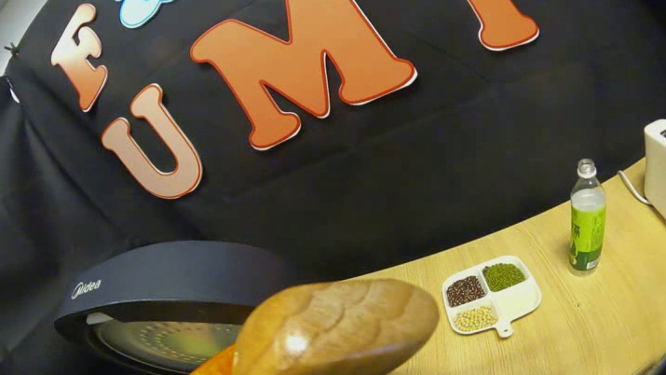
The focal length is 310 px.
Between the spot at pixel (x=278, y=16) and the spot at pixel (x=197, y=96), the one lying at greater depth is the spot at pixel (x=197, y=96).
The spot at pixel (x=157, y=281) lies at a distance from the spot at pixel (x=117, y=147) of about 73.1 cm.
In camera coordinates, the spot at pixel (x=486, y=235) has a depth of 61.5 cm.
